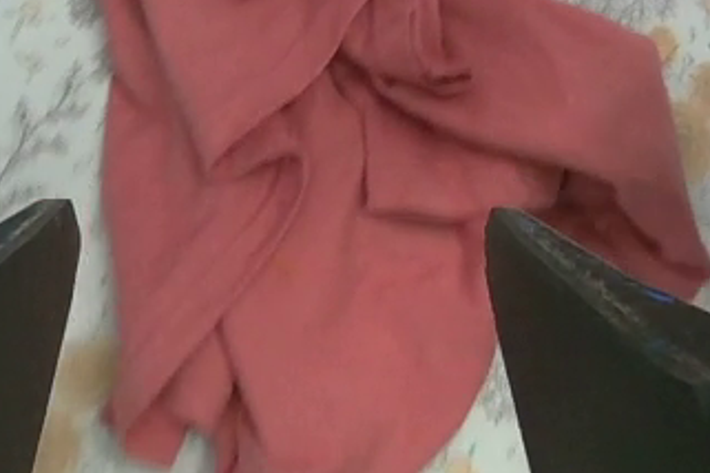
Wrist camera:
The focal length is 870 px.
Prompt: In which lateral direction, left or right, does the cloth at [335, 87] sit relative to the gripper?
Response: right

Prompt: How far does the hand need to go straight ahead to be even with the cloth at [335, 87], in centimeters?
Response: 19.1

